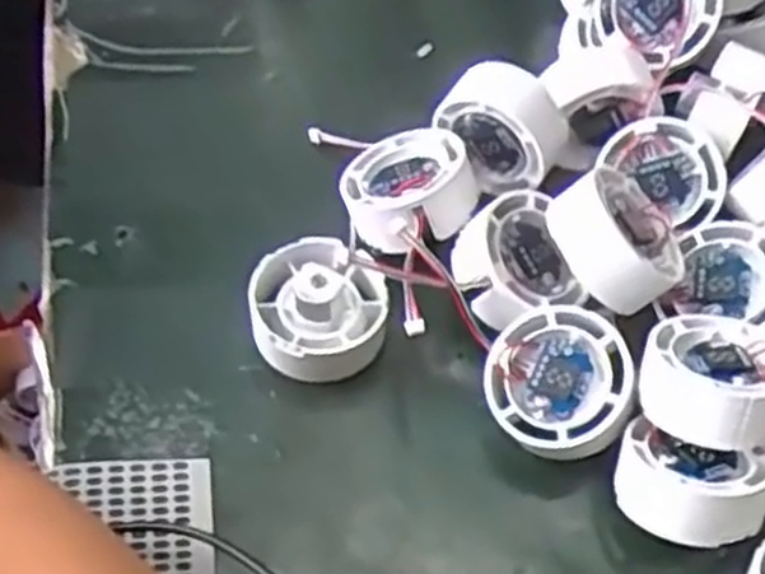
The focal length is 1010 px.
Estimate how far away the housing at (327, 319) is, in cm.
40.6
